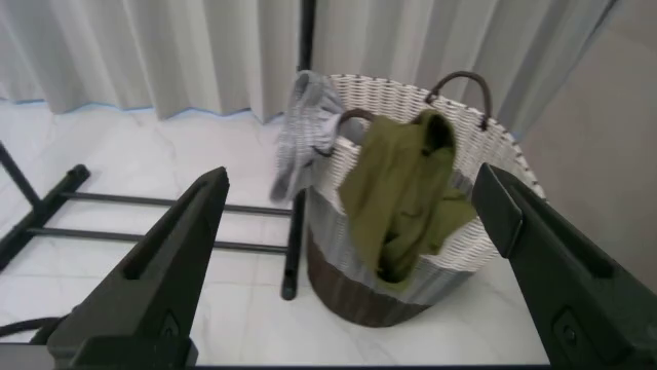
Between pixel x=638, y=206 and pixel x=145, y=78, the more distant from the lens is pixel x=145, y=78.
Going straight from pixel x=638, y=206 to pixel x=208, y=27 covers 141.5cm.
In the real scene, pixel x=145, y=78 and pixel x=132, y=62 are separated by 7.4cm, point to point.
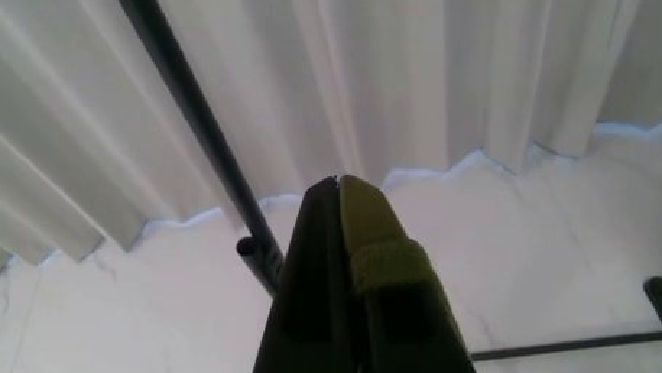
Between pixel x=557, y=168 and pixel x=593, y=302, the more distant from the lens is pixel x=557, y=168.
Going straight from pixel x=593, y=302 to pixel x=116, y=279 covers 130.4cm.
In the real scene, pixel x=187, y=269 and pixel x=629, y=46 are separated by 130.8cm, point to point.
